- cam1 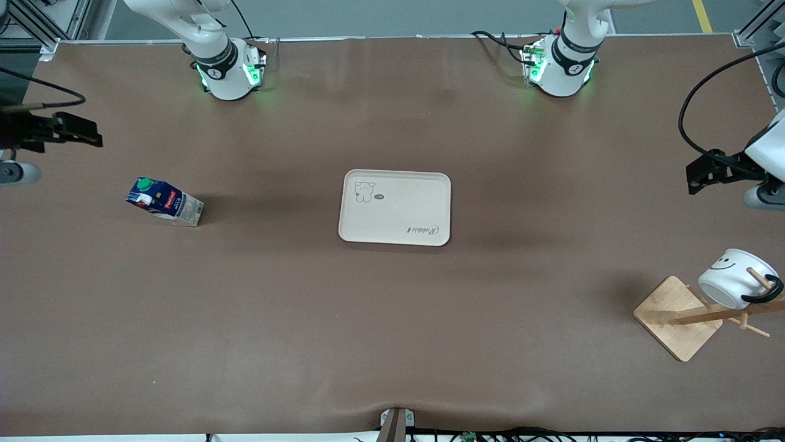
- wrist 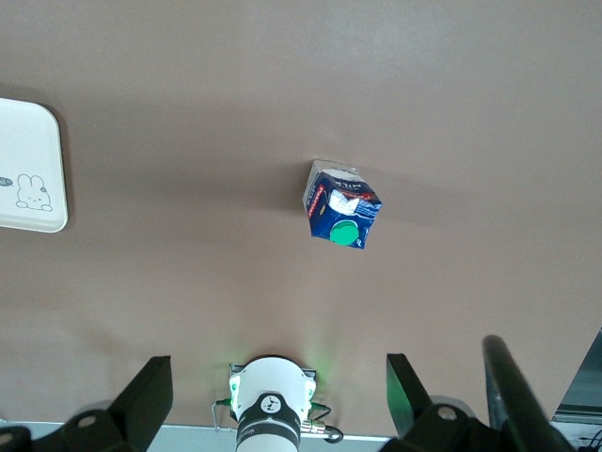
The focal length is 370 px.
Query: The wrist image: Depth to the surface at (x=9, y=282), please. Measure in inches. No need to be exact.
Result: 27
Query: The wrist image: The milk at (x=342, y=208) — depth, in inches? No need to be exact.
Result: 17
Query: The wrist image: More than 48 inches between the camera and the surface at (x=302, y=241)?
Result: nope
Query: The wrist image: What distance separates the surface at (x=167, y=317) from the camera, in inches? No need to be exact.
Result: 29
